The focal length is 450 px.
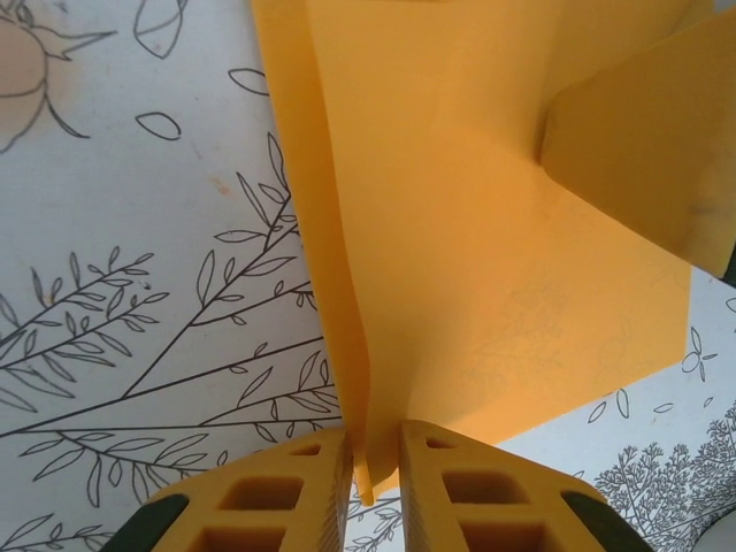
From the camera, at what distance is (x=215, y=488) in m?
0.066

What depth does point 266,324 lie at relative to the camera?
0.081 metres

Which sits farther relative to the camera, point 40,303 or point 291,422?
point 291,422

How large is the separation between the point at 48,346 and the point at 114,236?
0.066 ft

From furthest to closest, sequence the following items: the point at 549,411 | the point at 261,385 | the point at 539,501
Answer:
the point at 549,411
the point at 261,385
the point at 539,501

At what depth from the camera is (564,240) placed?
0.098 meters

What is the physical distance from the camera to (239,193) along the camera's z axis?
0.241 feet

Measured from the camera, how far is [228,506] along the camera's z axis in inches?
2.55

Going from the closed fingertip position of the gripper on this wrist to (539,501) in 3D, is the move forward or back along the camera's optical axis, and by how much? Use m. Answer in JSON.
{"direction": "back", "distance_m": 0.033}

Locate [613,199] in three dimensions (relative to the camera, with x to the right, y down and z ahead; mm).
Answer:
(40, -12, 72)

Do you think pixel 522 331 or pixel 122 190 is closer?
pixel 122 190

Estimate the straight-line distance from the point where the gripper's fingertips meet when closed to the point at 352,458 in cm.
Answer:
0.5

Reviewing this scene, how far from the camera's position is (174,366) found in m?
0.077

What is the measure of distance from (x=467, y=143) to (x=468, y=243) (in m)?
0.019

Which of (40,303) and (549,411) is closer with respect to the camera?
(40,303)

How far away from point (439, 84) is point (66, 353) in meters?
0.076

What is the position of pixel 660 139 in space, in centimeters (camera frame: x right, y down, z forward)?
(4.3, -2.0, 6.4)

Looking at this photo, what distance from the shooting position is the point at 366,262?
8.3cm

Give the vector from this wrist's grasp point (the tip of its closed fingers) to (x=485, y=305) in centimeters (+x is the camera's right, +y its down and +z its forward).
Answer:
(2.4, -2.9, 0.2)

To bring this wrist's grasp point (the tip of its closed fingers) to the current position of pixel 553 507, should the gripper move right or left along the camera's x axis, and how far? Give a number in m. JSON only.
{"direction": "right", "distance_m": 0.023}

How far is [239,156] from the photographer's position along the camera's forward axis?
0.236 ft

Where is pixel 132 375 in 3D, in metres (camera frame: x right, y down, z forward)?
(-0.038, 0.017, 0.075)

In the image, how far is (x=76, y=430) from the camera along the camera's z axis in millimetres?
74

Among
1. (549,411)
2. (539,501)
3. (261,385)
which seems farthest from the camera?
(549,411)

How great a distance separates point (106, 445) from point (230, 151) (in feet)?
0.177

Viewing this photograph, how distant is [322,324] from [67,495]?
0.052m

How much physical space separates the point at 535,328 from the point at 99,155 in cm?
9.1
